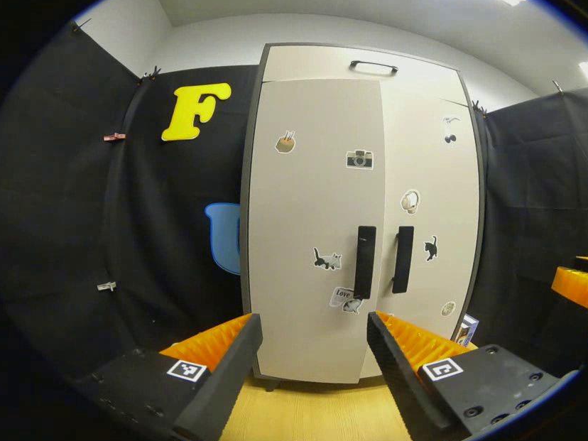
The shoe cabinet at [367, 65] and the spot at [483, 83] are 1294 mm apart.
In the real scene, the spot at [207, 263] and the spot at [153, 283] are separated by 285 mm, point to point.
The shoe cabinet at [367, 65] sits 413 mm from the camera.
In this image, the depth of the spot at [131, 180] is roughly 797 mm.
The estimated depth of the spot at [207, 263] from the camera is 879 mm.
